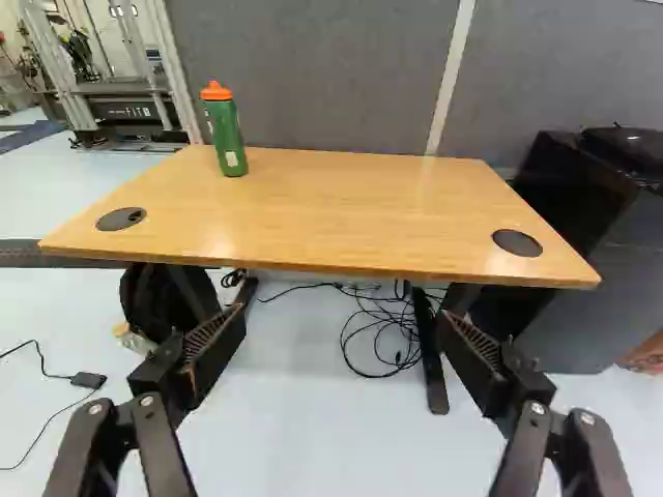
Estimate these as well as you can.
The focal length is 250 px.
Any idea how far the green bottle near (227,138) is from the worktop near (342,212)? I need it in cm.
Approximately 36.1 cm.

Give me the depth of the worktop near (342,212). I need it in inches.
Approximately 22.8 in.

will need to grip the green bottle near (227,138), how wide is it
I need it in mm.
Approximately 70 mm.

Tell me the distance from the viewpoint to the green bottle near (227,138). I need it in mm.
Approximately 632 mm.

